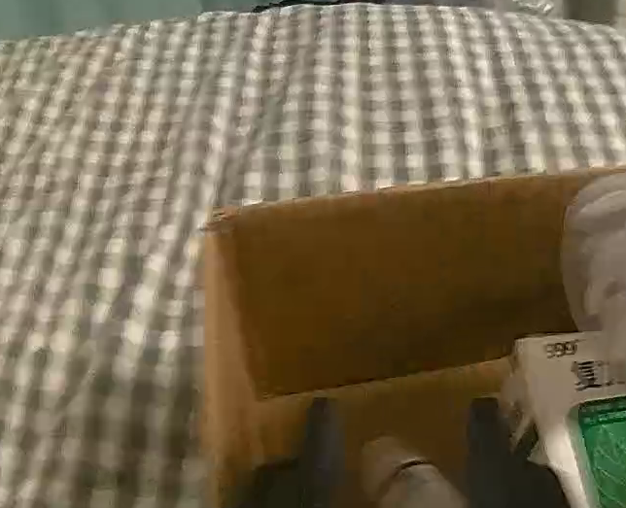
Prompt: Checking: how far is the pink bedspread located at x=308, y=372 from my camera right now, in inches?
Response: No pink bedspread visible.

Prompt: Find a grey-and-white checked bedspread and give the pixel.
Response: x=15, y=221

